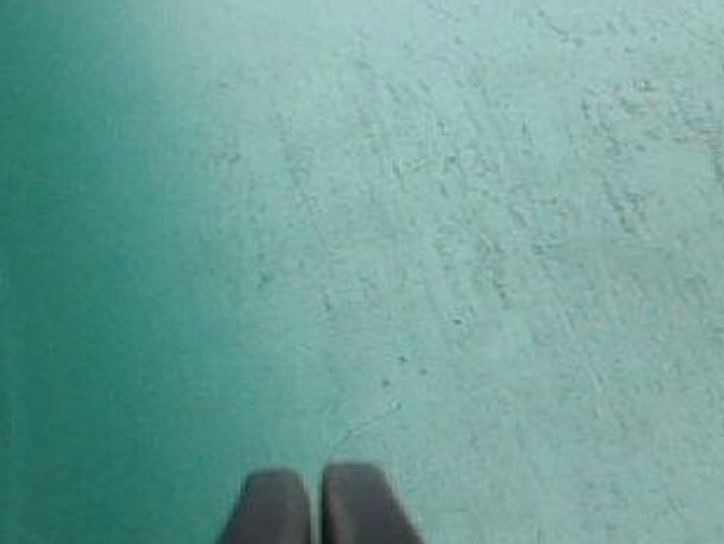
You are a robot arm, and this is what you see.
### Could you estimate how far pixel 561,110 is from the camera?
571 millimeters

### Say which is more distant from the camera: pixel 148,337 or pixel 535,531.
Pixel 148,337

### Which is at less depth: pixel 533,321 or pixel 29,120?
Pixel 533,321

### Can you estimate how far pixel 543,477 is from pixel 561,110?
194 millimeters

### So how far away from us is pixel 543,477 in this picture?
466 millimeters

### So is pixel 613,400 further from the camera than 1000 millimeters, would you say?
No

